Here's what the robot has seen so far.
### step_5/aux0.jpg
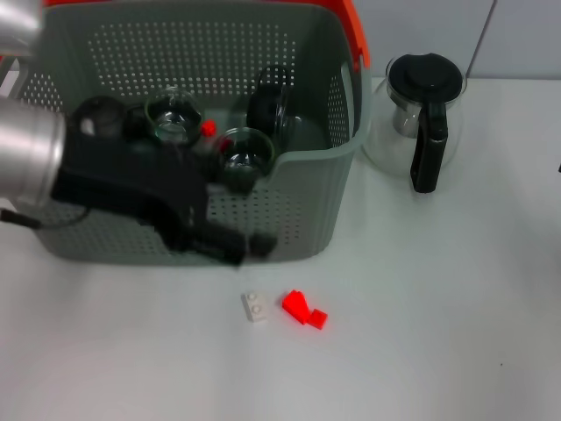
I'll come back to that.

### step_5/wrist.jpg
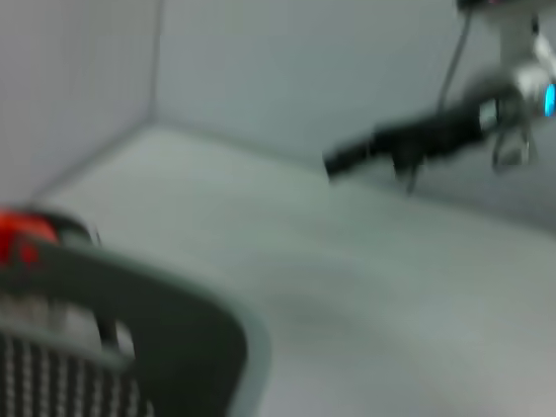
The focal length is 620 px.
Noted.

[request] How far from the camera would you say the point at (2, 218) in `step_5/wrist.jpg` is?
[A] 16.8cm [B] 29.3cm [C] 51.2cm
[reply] B
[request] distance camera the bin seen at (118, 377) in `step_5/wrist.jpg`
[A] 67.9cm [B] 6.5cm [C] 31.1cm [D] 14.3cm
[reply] C
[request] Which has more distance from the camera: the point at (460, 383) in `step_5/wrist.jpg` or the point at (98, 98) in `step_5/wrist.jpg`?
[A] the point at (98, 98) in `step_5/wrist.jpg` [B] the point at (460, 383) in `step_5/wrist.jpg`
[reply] A
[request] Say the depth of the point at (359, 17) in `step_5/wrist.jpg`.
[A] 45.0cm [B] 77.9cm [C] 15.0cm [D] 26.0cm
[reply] B
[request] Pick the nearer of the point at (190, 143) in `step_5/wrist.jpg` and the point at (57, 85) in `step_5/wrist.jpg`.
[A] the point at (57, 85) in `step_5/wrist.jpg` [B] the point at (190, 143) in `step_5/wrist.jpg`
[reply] A
